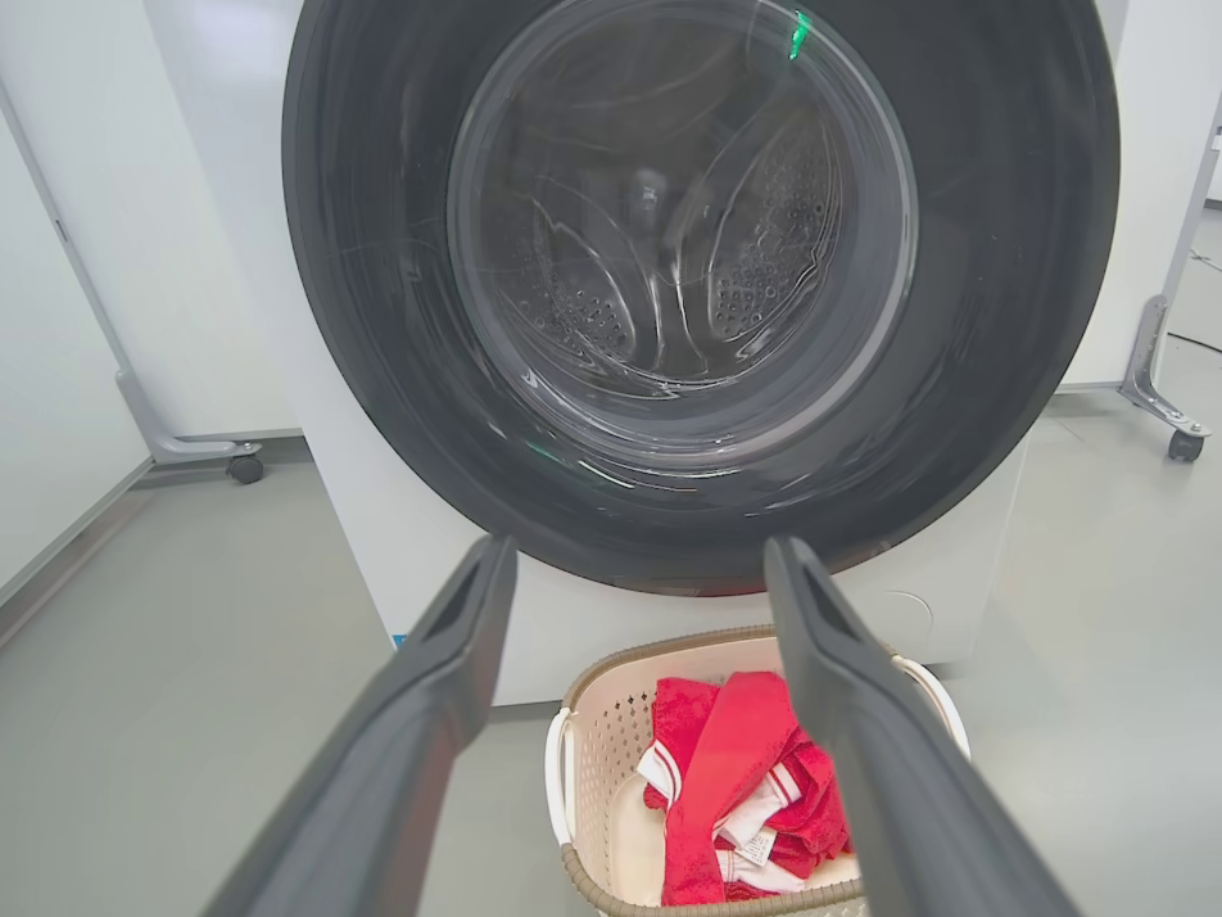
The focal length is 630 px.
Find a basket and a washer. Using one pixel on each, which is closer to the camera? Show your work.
Basket: at (598, 736), depth ≈ 52.3 cm
Washer: at (673, 245), depth ≈ 46.2 cm
Compare the depths: 46.2 < 52.3
Answer: washer
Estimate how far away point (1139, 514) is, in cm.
88.6
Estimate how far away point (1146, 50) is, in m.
0.84
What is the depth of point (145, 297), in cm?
97.4
